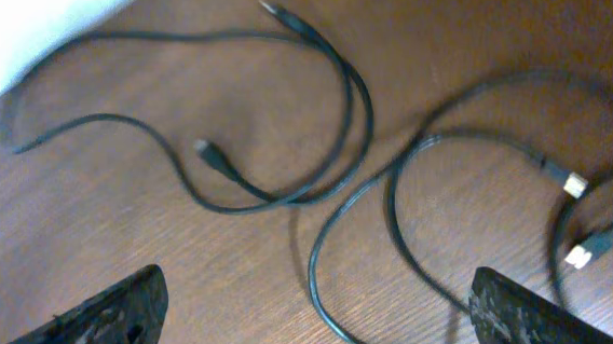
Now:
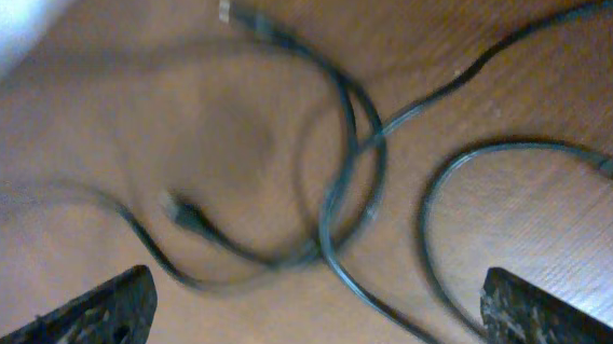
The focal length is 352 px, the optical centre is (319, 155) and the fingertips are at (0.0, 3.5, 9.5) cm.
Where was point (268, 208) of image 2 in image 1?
[277, 159]
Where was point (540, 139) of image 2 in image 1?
[489, 132]
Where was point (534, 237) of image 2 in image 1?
[477, 206]
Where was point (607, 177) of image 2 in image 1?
[535, 166]
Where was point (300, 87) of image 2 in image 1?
[313, 72]
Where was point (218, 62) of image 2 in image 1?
[253, 48]
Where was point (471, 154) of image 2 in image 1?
[436, 137]
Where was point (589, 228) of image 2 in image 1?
[518, 203]
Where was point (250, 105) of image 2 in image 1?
[273, 82]
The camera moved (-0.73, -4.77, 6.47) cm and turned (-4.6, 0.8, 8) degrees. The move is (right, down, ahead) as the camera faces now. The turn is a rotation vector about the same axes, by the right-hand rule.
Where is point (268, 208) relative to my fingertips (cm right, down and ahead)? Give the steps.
In image 1: (277, 159)
Lens distortion: small
Without the rotation = (277, 159) rotated by (4.6, -0.8, -8) degrees = (271, 137)
Disparity in y = 137 - 208 = -71 px
Pixels from centre = 137 - 155 = -18 px
Depth = (focal length * move down - pixels from centre * move ahead) / disparity = (352 * (-4.77) - (-18) * 6.47) / (-71) = (-1679.04 - (-116.46)) / (-71) = -1562.58 / (-71) = 22.0 cm
Right of the camera = (x - centre x) * depth / focal length = (268 - 319) * 22.0 / 352 = -3.2 cm
Down from the camera = (y - centre y) * depth / focal length = (208 - 155) * 22.0 / 352 = 3.3 cm
From the fingertips = (right, down, depth) - fingertips = (-3.2, 3.3, 22.0) - (0.0, 3.5, 9.5) = (-3.2, -0.2, 12.5) cm
Would closing now pinch that exact spot? no
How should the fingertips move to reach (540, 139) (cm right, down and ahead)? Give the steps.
In image 1: (489, 132)
Lens distortion: small
Without the rotation = (489, 132) rotated by (4.6, -0.8, -8) degrees = (478, 80)
Disparity in x = 478 - 540 = -62 px
Pixels from centre = 478 - 319 = 159 px
Depth = (focal length * move right - pixels from centre * move ahead) / disparity = (352 * (-0.73) - 159 * 6.47) / (-62) = (-256.96 - 1028.73) / (-62) = -1285.69 / (-62) = 20.7 cm
Right of the camera = (x - centre x) * depth / focal length = (540 - 319) * 20.7 / 352 = 13.0 cm
Down from the camera = (y - centre y) * depth / focal length = (139 - 155) * 20.7 / 352 = -0.9 cm
From the fingertips = (right, down, depth) - fingertips = (13.0, -0.9, 20.7) - (0.0, 3.5, 9.5) = (13.0, -4.4, 11.2) cm
Would closing now pinch that exact spot? no
